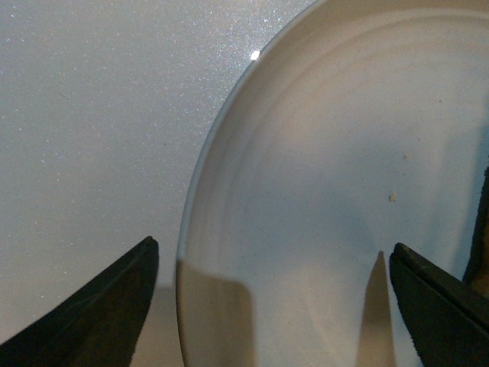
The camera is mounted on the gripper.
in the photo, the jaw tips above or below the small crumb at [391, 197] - below
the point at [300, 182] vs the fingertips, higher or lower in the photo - higher
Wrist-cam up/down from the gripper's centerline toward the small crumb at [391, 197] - up
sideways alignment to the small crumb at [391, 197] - 1.7 inches right
